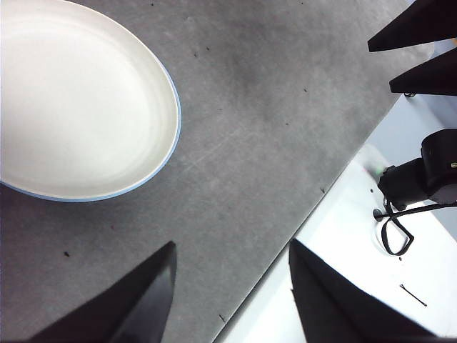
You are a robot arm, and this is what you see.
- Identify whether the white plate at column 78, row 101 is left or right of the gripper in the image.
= left
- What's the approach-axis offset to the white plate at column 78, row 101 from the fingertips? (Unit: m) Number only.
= 0.214
